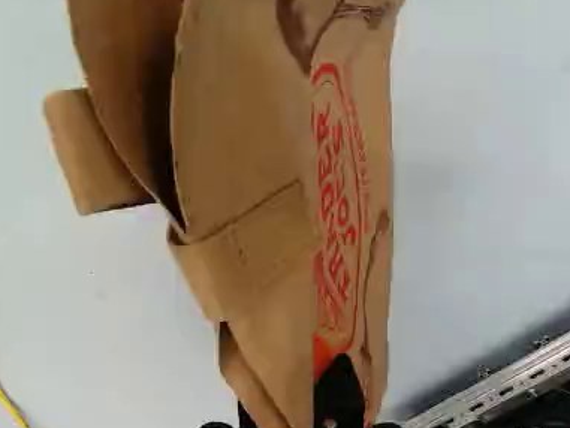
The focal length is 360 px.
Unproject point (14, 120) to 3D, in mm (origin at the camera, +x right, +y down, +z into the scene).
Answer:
(-331, -111, 476)

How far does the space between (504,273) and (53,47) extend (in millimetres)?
645

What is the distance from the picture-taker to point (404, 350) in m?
0.546

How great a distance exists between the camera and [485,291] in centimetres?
51.3

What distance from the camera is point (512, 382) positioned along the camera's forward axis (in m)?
0.486

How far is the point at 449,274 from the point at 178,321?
0.417m

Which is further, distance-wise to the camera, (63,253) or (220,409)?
(220,409)

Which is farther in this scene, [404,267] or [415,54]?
[404,267]

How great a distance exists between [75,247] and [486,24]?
0.585m

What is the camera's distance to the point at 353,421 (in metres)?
0.124

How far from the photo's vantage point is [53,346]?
1.875ft

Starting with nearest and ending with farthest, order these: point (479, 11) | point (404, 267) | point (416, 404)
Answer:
point (479, 11) → point (404, 267) → point (416, 404)

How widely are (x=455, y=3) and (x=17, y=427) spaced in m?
0.959

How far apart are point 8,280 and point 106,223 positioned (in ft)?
0.639

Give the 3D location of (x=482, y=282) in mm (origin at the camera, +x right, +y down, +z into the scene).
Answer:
(292, 99, 509)

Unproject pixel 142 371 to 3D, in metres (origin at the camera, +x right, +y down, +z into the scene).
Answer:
(-0.243, 0.267, 0.579)

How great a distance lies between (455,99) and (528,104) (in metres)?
0.089

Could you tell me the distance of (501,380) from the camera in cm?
49.6

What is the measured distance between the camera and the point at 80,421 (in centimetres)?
61.9

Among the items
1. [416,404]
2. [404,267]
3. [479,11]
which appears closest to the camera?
[479,11]

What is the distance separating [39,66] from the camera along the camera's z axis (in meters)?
0.458

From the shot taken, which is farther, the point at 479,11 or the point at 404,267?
the point at 404,267

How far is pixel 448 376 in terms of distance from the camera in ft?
1.836
